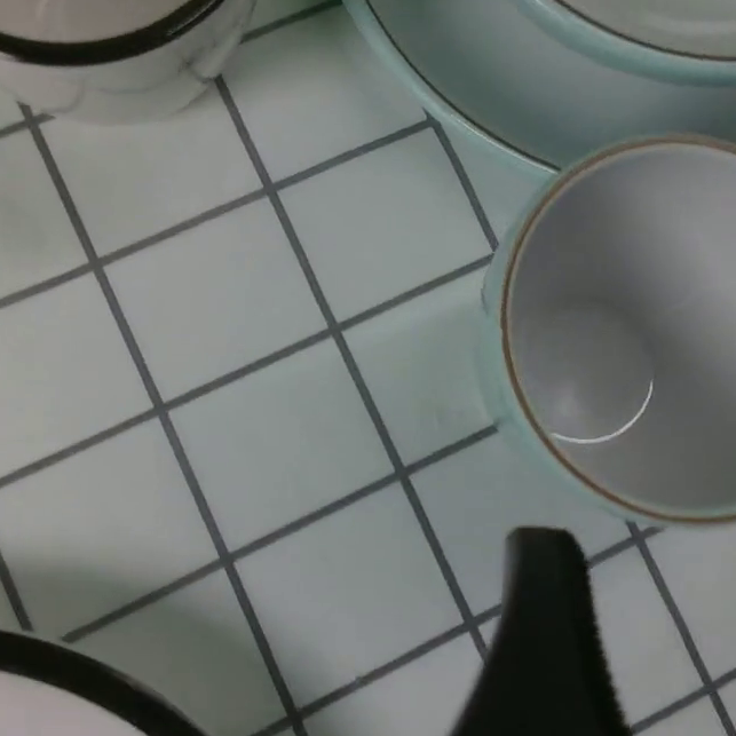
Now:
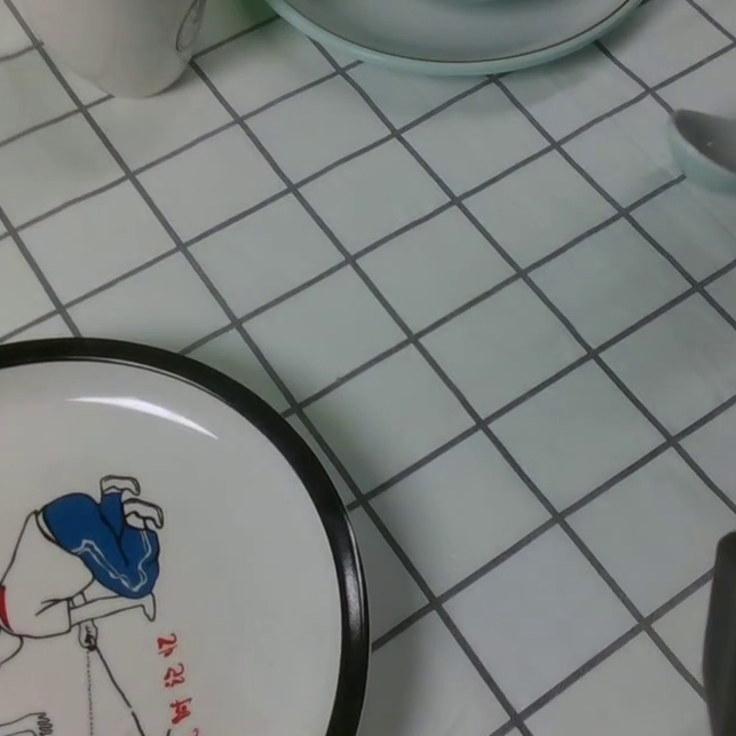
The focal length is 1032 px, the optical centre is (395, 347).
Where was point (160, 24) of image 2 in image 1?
[164, 88]
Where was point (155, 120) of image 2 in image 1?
[143, 163]
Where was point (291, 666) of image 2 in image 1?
out of view
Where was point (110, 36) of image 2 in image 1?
[77, 101]
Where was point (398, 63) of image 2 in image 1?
[531, 159]
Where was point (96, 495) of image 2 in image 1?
out of view
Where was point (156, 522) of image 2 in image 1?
out of view
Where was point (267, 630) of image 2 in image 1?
out of view
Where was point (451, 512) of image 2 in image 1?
out of view
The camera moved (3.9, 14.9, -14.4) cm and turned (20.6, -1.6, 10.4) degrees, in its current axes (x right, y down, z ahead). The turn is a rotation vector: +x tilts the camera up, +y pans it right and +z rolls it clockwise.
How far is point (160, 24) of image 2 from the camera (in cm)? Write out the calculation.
Match in image 1: (164, 88)
Lens distortion: small
Without the rotation = (164, 88) rotated by (-20.6, 1.6, -10.4) degrees = (189, 505)
Parallax in y = 505 - 24 = 481 px
Pixels from centre = 505 - 347 = 158 px
Depth = (focal length × move down - pixels from centre × move ahead) / parallax = (1032 × 14.9 - 158 × (-14.4)) / 481 = (15376.8 - (-2275.2)) / 481 = 17652 / 481 = 36.7 cm
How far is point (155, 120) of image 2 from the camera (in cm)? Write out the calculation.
Match in image 1: (143, 163)
Lens distortion: small
Without the rotation = (143, 163) rotated by (-20.6, 1.6, -10.4) degrees = (176, 583)
Parallax in y = 583 - 120 = 463 px
Pixels from centre = 583 - 347 = 236 px
Depth = (focal length × move down - pixels from centre × move ahead) / parallax = (1032 × 14.9 - 236 × (-14.4)) / 463 = (15376.8 - (-3398.4)) / 463 = 18775.2 / 463 = 40.6 cm
